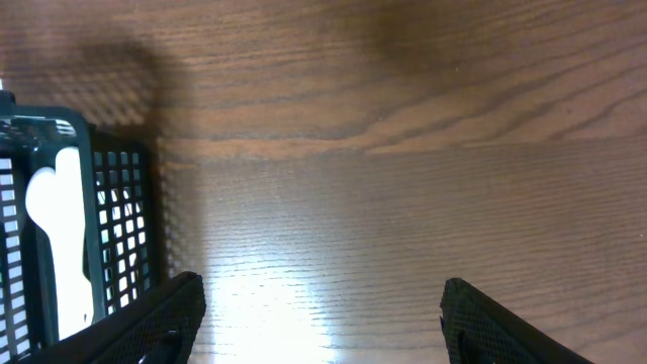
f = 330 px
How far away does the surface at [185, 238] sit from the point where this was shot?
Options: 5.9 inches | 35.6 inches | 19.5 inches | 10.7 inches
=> 10.7 inches
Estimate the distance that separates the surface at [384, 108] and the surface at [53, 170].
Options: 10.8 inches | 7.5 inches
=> 10.8 inches
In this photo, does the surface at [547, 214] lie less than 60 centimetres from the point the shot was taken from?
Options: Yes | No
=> Yes
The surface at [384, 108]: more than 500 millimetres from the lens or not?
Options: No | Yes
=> No
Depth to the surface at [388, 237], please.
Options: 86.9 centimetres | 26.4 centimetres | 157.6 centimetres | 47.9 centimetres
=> 26.4 centimetres
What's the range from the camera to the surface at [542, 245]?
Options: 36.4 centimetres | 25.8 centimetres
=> 25.8 centimetres
